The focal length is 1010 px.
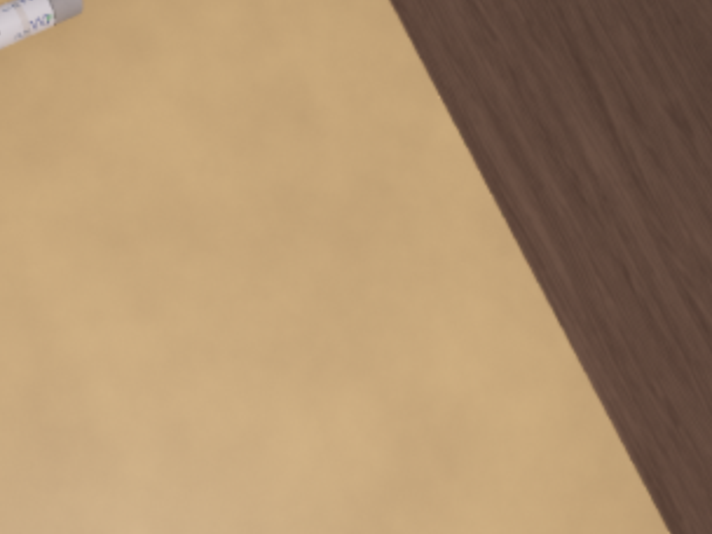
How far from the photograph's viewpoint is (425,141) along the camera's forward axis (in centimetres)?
48.8

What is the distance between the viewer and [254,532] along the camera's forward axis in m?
0.41

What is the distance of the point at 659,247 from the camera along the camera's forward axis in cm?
162.6

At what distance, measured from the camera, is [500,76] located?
1584mm

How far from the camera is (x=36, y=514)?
37.7 cm

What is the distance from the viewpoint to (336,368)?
1.454ft

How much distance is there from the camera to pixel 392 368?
45.4 centimetres

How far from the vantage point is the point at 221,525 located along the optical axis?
1.333ft
